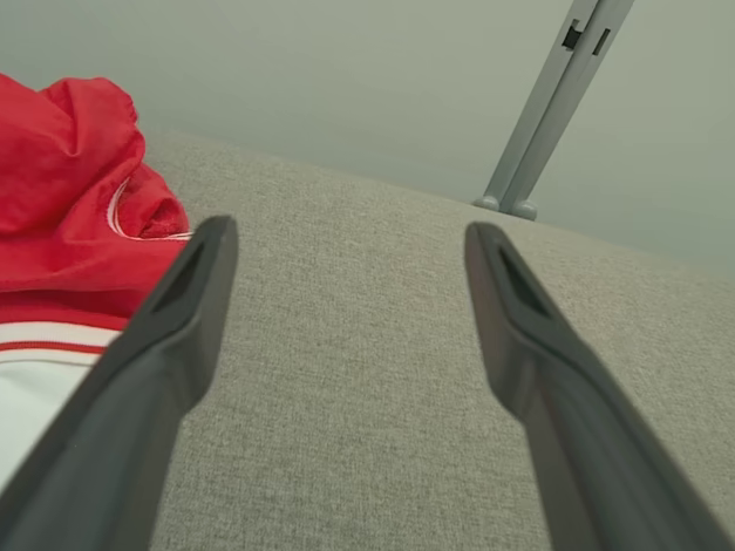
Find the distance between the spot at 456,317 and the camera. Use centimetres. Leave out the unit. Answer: 32.1
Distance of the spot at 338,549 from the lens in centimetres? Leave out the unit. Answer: 20.6
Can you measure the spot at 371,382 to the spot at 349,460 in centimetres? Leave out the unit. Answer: 4.1
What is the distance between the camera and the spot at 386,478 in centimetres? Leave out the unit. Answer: 23.1
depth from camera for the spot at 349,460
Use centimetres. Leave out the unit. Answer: 23.1
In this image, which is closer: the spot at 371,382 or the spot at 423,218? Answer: spot at 371,382
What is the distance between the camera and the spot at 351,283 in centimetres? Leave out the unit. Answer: 31.5
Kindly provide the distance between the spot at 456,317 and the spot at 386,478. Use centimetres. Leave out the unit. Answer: 11.4
